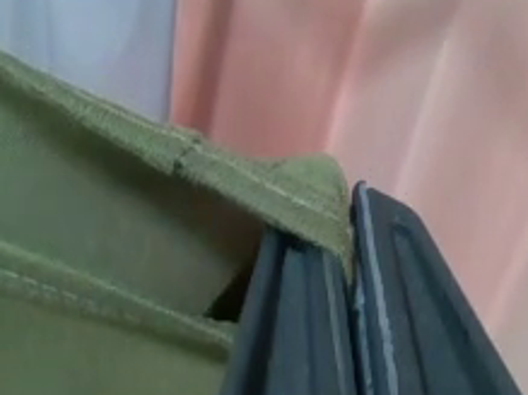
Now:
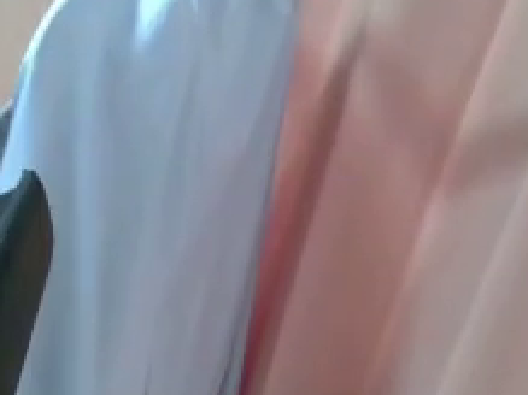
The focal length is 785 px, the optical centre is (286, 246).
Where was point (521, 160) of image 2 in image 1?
[436, 39]
